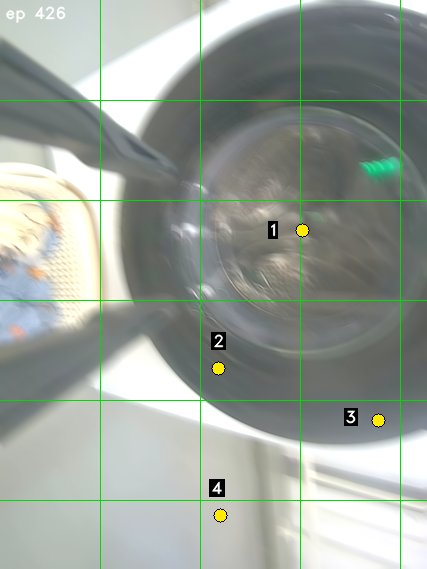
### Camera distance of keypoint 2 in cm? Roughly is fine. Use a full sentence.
From the look of it, keypoint 2 is 41 centimetres from the camera.

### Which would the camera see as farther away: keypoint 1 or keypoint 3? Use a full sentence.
Between keypoint 1 and keypoint 3, the object deeper in the scene is keypoint 1.

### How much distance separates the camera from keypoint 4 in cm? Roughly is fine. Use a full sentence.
Keypoint 4 appears at a camera distance of 114 centimetres.

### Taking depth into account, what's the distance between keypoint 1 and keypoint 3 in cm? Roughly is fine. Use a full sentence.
The straight-line distance between keypoint 1 and keypoint 3 is 23 centimetres.

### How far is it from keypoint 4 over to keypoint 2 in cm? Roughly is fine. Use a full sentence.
The direct distance between keypoint 4 and keypoint 2 works out to 102 centimetres.

